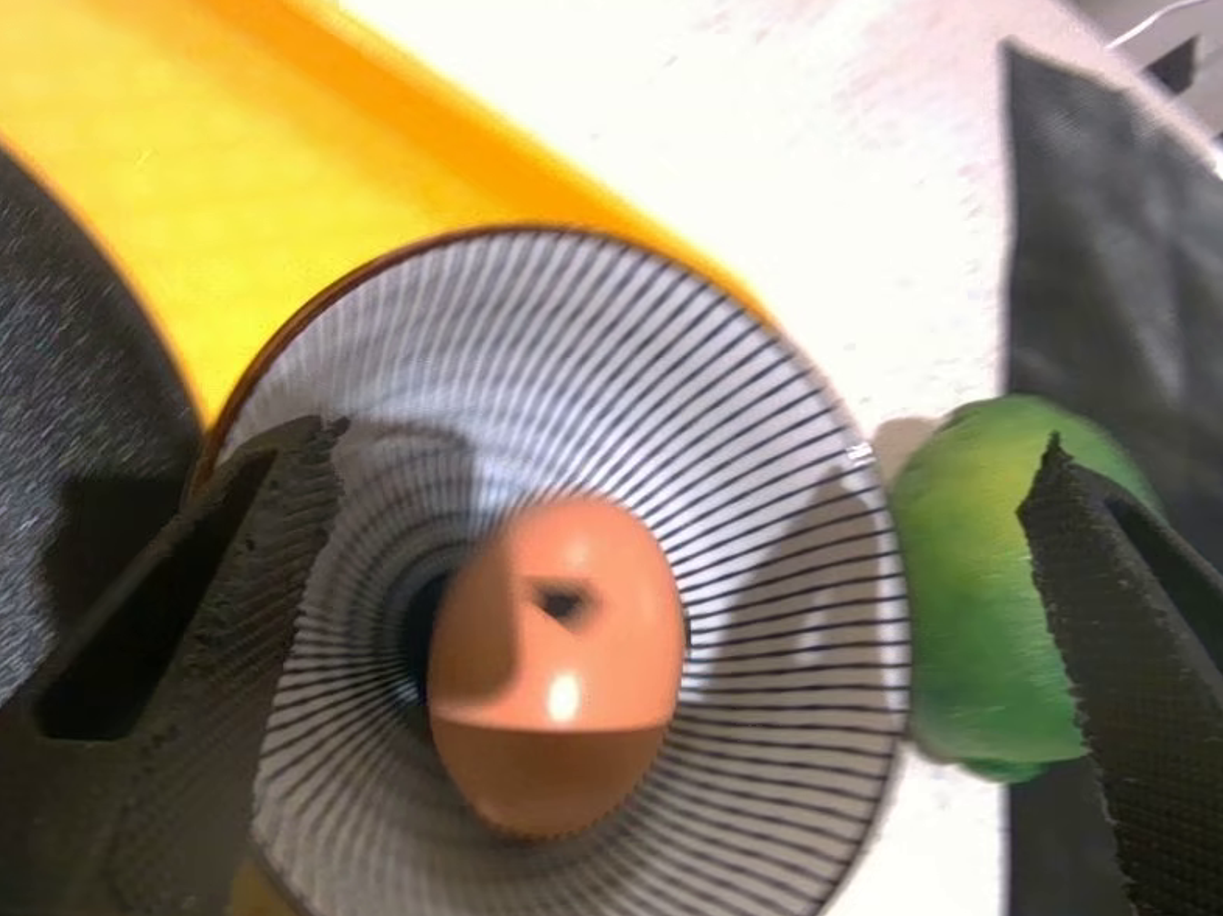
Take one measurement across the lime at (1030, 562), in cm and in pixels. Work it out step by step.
Physical size ≈ 8.0 cm
Opposite edges: (1011, 395), (1053, 764)
Size in the image = √((1053 − 1011)² + (764 − 395)²) = 371 px
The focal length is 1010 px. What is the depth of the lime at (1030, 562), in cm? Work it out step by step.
Depth = focal length × physical size ÷ size in the image = 1010 × 8.0 ÷ 371 = 21.8 cm
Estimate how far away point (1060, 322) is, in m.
0.31
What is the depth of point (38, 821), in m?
0.07
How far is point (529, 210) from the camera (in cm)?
22.1
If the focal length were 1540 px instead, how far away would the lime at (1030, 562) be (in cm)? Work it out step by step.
Depth = focal length × physical size ÷ size in the image = 1540 × 8.0 ÷ 371 = 33.2 cm
